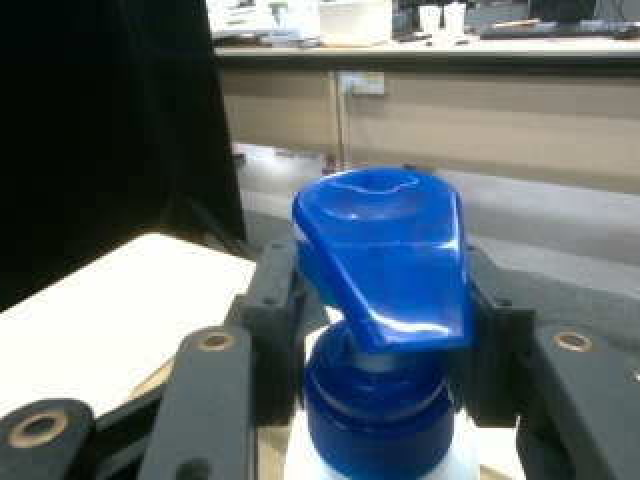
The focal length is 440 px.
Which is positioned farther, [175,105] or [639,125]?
[175,105]

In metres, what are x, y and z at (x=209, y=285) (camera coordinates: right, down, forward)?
(-0.141, 0.058, 0.558)

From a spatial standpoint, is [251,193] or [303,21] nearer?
[303,21]

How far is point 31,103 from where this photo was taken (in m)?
1.200

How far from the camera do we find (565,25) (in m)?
1.636

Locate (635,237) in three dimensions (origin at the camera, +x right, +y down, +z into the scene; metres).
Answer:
(1.250, -0.012, 1.690)

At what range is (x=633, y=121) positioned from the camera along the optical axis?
1214mm

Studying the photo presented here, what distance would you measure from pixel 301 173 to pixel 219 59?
1319 millimetres

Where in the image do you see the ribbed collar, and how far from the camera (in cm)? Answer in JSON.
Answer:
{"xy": [381, 399], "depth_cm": 7.3}

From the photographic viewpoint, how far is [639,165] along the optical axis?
1.263 meters

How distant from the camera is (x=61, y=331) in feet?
1.665

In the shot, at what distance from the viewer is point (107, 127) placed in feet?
4.523

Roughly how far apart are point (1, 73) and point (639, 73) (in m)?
1.471

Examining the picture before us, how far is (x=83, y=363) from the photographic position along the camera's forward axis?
0.459 metres

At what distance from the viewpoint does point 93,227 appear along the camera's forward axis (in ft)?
4.668

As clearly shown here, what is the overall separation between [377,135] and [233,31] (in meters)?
0.841

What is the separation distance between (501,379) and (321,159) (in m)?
2.684

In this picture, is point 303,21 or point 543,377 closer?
point 543,377
